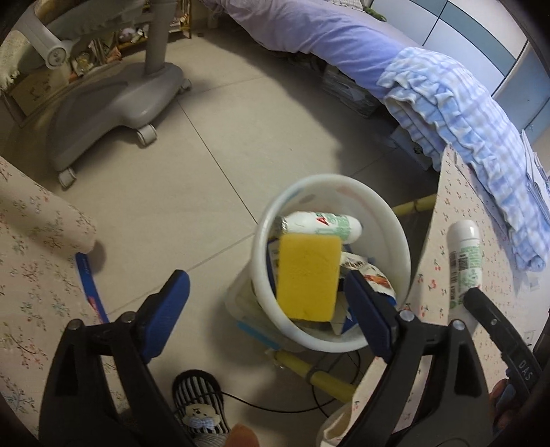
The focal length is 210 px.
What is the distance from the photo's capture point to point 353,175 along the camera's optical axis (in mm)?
646

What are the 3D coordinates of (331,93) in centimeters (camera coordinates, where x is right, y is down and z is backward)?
(28.8, -54.9, -79.6)

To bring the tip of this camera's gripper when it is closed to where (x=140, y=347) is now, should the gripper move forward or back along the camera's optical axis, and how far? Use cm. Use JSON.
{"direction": "back", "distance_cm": 7.4}

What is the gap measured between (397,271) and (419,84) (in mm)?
441

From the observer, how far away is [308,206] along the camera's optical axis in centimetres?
27.0

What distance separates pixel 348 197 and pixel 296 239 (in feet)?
0.323

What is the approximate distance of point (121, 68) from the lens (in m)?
0.747

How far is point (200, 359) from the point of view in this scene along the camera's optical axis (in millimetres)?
373

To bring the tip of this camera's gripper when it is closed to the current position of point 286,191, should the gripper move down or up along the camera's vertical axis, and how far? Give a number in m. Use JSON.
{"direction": "up", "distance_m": 0.059}

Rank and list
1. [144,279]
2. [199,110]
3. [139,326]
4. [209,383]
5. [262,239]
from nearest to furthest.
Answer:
1. [139,326]
2. [262,239]
3. [209,383]
4. [144,279]
5. [199,110]

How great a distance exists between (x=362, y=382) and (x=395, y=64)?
0.658 m

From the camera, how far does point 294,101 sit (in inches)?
29.49

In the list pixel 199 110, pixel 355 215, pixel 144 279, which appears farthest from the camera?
pixel 199 110

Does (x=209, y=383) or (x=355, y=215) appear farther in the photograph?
(x=209, y=383)

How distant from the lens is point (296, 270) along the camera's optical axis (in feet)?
0.631

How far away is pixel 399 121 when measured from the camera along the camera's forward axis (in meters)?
0.475

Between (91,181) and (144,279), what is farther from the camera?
(91,181)

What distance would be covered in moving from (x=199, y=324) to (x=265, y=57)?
1.189 meters

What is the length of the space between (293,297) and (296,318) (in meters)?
0.021

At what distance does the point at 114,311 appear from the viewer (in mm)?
370

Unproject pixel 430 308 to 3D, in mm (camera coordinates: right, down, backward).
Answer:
(197, 110, -178)

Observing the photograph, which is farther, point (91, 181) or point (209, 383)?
point (91, 181)

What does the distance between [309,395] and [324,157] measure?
691 millimetres

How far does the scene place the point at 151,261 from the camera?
439mm

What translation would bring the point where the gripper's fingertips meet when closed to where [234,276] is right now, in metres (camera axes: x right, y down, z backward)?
(-0.071, 0.101, -0.331)

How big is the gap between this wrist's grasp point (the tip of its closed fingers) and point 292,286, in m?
0.073

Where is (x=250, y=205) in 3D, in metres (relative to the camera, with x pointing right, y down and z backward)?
(-0.040, -0.028, -0.539)
